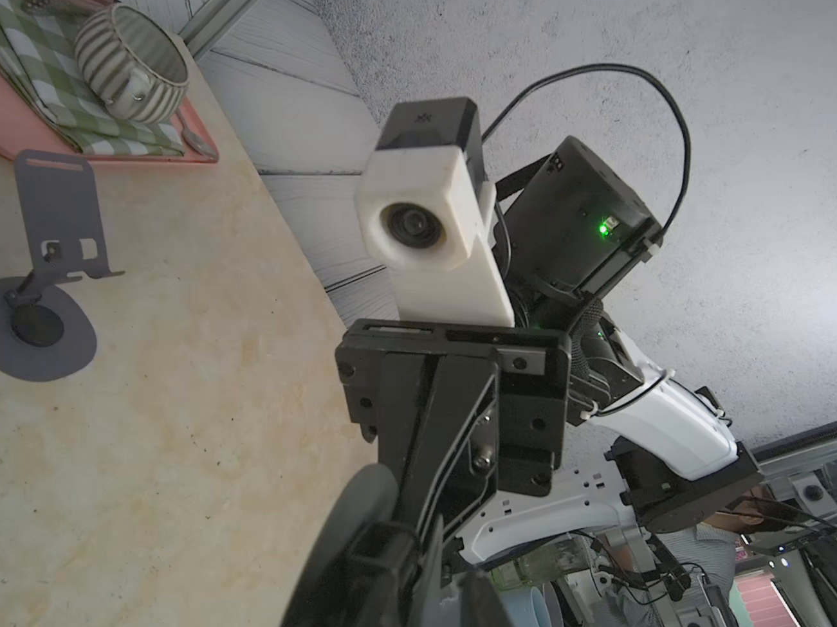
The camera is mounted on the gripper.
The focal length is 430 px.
Query: Not the length, the width: how wide is the striped mug at (129, 58)? In cm, please.
Result: 10.5 cm
Query: Could you estimate how far the striped mug at (129, 58) is from the camera? In cm, please.
Result: 43.8 cm
